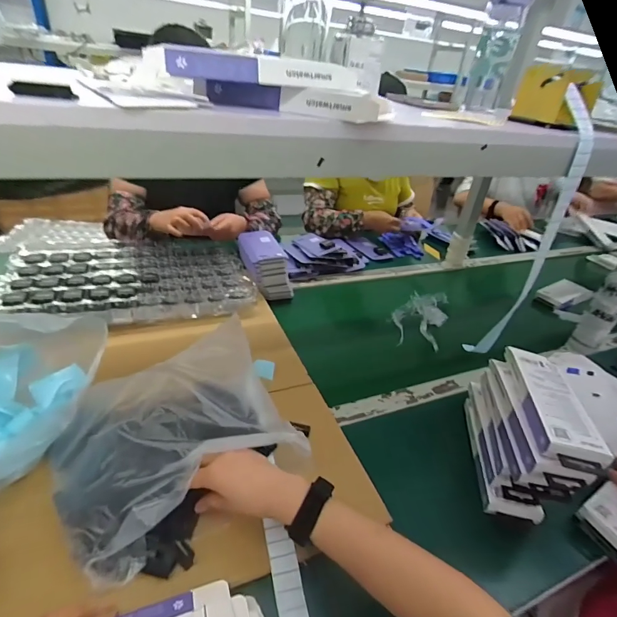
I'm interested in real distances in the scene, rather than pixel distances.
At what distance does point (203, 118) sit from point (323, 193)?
1008mm

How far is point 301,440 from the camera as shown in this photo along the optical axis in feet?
1.63

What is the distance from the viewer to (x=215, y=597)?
39.6 centimetres

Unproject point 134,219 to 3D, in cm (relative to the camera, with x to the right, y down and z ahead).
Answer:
(-46.5, -23.6, 102.1)

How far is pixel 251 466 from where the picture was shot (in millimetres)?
440

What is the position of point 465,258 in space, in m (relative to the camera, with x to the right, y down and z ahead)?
(0.501, -0.161, 1.225)

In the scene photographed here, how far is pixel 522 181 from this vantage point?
1.80 meters

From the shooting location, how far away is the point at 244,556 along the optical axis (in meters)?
0.44

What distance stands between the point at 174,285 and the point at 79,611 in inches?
23.62

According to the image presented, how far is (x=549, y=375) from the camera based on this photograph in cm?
54.0

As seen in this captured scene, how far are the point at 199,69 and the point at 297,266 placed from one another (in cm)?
70.6

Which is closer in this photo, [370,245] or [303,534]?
[303,534]

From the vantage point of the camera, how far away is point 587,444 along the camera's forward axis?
450 millimetres

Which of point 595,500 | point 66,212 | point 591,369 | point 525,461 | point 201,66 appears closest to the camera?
point 201,66

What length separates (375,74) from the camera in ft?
1.63

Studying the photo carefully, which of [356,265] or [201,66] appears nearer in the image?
[201,66]

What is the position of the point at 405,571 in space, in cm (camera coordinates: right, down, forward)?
(9.2, 24.9, 36.3)

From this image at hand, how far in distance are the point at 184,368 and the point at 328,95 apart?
395 mm

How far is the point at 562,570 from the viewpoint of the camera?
0.51 meters

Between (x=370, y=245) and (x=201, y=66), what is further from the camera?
(x=370, y=245)

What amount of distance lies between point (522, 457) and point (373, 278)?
73.9 centimetres

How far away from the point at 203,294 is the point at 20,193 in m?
2.03

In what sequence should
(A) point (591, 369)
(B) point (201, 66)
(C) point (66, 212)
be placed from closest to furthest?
(B) point (201, 66), (A) point (591, 369), (C) point (66, 212)
